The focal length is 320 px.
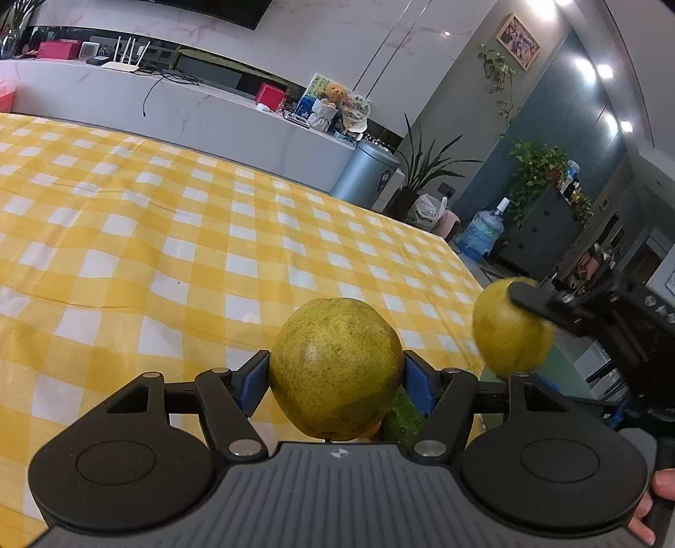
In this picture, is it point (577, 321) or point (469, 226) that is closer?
point (577, 321)

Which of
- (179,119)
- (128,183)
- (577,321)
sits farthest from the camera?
(179,119)

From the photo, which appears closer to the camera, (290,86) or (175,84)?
(175,84)

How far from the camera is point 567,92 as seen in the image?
6.001 ft

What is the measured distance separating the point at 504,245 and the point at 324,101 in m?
1.943

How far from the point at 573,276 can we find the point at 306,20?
4735 mm

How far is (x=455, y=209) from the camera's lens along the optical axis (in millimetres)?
2428

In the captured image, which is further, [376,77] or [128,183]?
[376,77]

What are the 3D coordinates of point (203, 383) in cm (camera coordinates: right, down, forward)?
(-4.3, 3.2, 8.9)

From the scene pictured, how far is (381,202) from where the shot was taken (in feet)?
6.203

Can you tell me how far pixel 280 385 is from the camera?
0.121m

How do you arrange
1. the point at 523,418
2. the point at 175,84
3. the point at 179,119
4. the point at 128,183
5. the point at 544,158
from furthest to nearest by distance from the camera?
the point at 544,158 → the point at 179,119 → the point at 175,84 → the point at 128,183 → the point at 523,418

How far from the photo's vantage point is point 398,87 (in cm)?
164.6

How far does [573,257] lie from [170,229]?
4.742 metres

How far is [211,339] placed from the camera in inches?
7.96

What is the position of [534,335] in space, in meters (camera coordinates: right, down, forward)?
(0.111, 0.031, 0.152)

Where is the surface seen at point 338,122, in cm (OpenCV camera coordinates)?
(0.0, -92.1, 166.7)

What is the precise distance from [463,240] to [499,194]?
59.5 centimetres

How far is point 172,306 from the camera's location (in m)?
0.201

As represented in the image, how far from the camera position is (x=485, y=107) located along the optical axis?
185.0 centimetres

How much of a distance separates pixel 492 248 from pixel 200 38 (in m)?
2.671

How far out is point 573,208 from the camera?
252.3cm

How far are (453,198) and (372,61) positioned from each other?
4.180 feet
